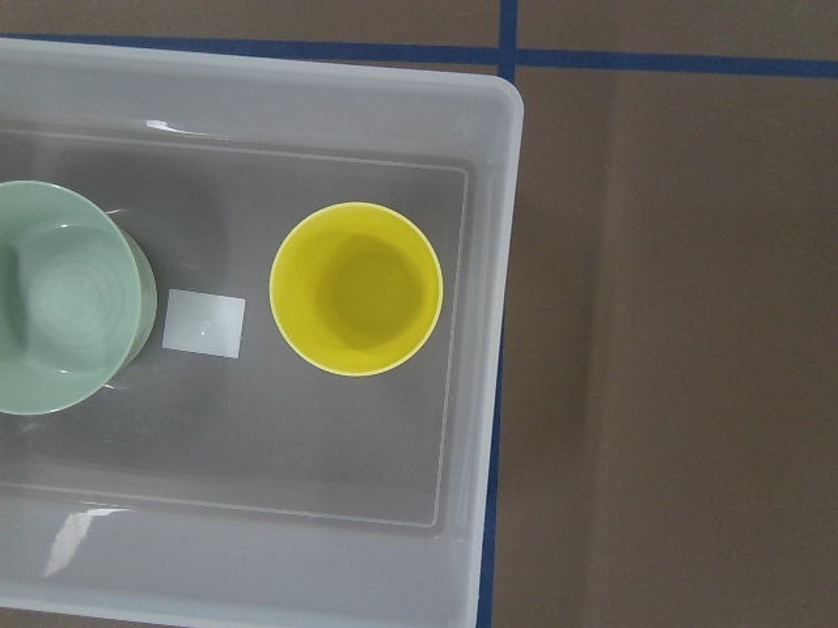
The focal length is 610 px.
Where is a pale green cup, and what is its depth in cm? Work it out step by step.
Location: (54, 314)
Edges: (77, 194), (77, 403)
Apparent size = 403 - 194 = 209 px
True size ≈ 11.0 cm
Depth = focal length × true size / apparent size = 610 × 11.0 / 209 = 32.1 cm
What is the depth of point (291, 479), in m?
0.353
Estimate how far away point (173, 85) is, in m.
0.281
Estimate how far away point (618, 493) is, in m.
0.349
